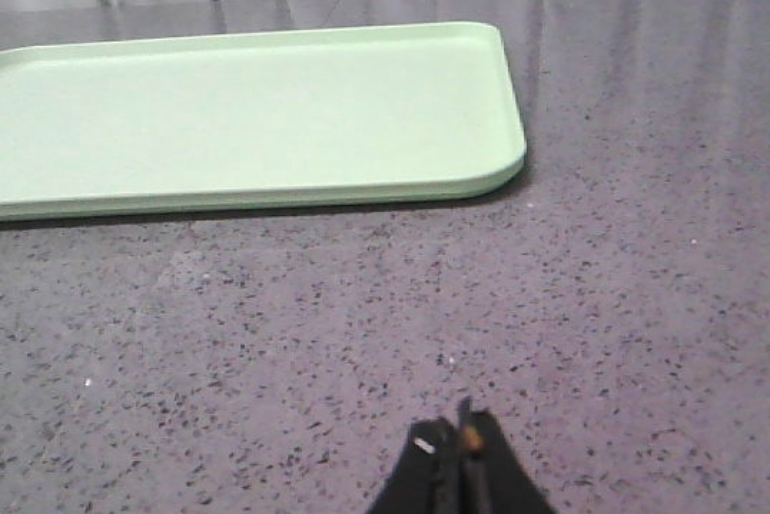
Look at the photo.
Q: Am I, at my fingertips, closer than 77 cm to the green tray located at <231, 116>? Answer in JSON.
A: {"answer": true}
